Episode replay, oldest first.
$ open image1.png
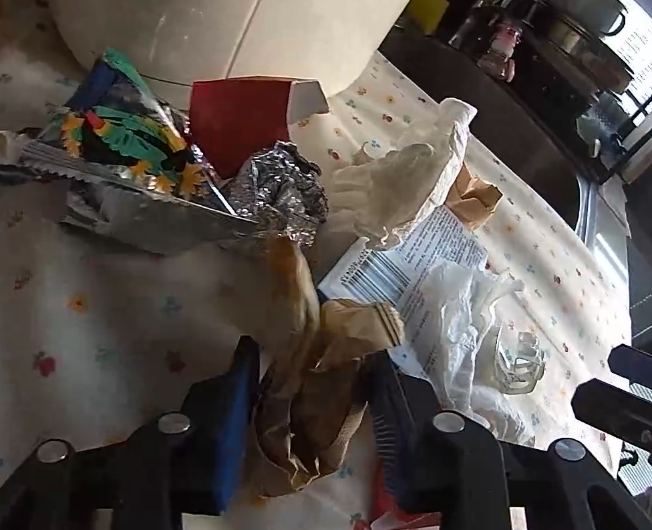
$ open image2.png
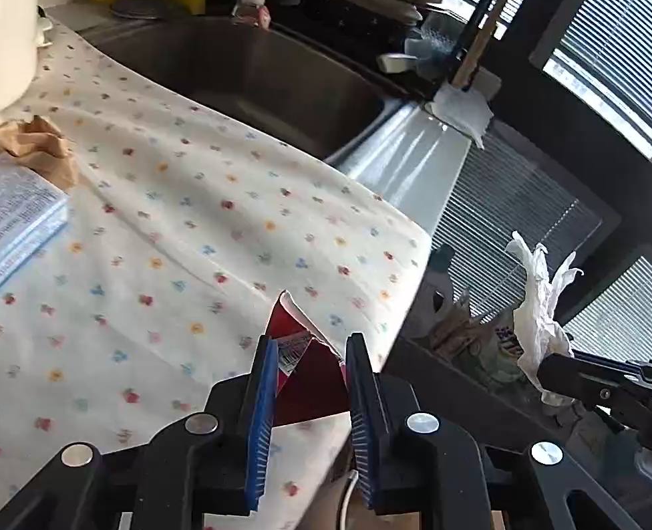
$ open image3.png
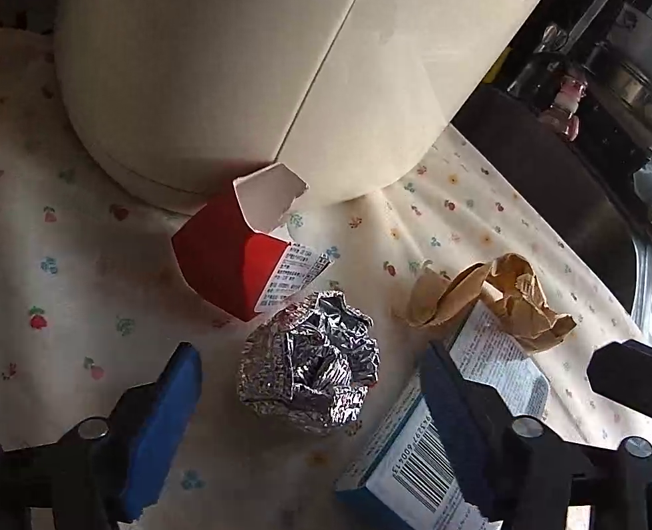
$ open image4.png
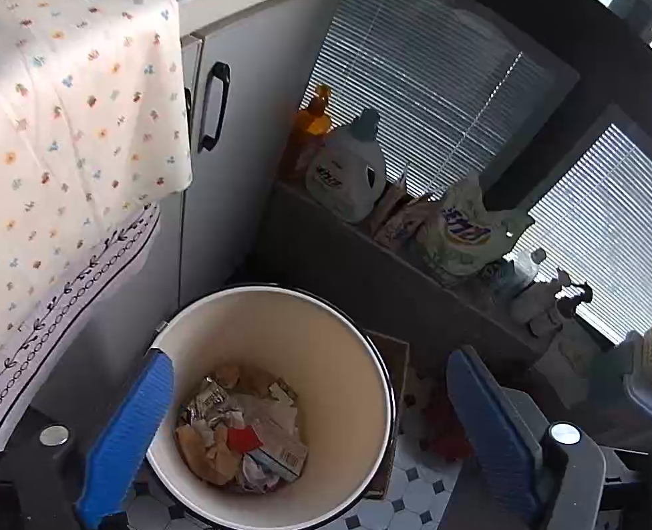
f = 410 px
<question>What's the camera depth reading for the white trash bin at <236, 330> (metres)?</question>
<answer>About 0.450 m</answer>
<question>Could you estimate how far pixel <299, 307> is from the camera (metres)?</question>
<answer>About 0.417 m</answer>
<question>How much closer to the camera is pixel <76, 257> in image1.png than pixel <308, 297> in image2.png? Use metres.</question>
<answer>0.124 m</answer>
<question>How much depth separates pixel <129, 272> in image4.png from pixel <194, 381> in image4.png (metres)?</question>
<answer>About 0.100 m</answer>
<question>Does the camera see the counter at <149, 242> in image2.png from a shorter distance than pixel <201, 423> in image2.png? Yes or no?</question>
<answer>No</answer>
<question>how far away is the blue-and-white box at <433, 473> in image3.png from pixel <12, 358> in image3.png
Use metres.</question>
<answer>About 0.140 m</answer>
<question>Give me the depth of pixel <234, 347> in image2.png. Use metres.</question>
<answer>About 0.210 m</answer>
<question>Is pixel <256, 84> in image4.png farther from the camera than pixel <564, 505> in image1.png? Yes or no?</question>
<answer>Yes</answer>
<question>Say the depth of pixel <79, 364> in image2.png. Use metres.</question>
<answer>About 0.169 m</answer>
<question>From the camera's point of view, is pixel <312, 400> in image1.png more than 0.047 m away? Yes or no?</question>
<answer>Yes</answer>
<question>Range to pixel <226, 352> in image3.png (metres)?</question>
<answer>About 0.141 m</answer>
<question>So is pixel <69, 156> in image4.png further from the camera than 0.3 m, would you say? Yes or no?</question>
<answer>No</answer>
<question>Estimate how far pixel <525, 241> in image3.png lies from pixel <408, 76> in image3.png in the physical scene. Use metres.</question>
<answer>About 0.176 m</answer>
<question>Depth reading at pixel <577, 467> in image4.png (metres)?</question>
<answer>About 0.064 m</answer>
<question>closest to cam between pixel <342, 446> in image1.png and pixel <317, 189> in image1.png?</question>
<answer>Pixel <342, 446> in image1.png</answer>
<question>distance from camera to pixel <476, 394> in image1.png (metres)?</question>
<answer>About 0.165 m</answer>
